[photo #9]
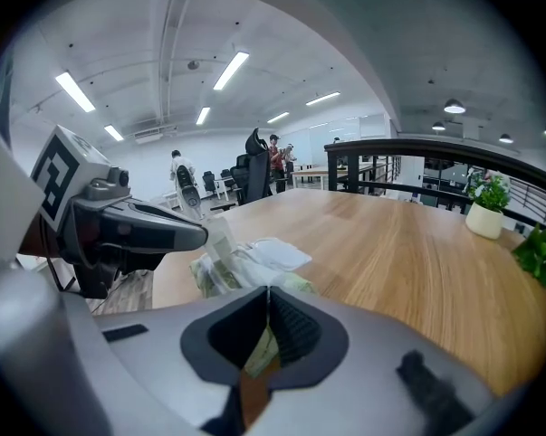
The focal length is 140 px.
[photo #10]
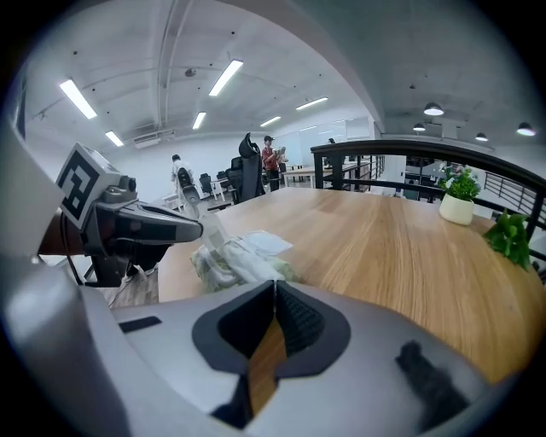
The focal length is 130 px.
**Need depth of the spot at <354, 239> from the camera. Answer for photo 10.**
0.27 m

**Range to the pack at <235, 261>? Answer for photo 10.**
0.16 m

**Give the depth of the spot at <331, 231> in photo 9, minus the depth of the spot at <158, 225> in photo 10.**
0.22 m

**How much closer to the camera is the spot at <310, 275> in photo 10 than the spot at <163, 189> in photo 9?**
4.20 m

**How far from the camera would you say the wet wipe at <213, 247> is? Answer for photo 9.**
0.16 m

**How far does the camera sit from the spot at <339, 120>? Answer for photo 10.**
3.88 m

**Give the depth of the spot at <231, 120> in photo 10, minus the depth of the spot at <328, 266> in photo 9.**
4.84 m

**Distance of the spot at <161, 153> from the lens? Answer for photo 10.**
3.90 m

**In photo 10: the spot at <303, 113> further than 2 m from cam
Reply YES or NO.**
YES

